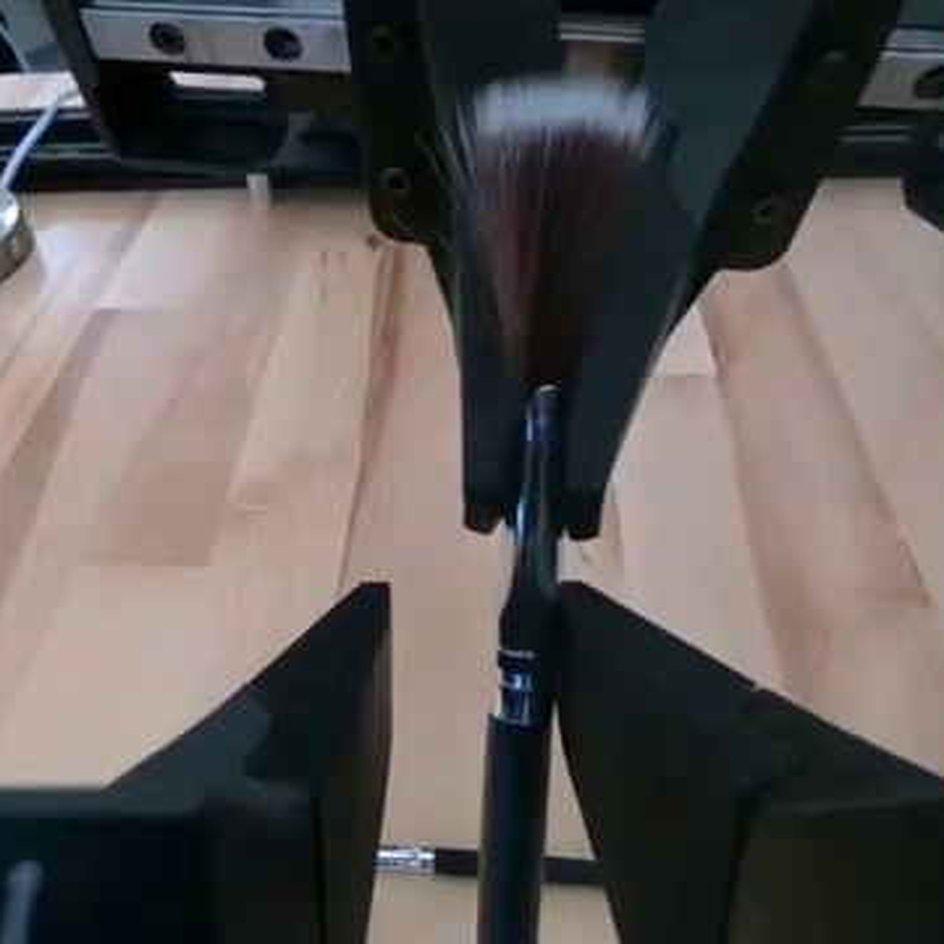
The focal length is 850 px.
To aim straight at the fan makeup brush at [554, 135], how far up or down in the tool frame should the gripper travel?
Answer: Up: 2.3 inches
Find the distance between the fan makeup brush at [554, 135] and the camera.
Answer: 3.8 inches
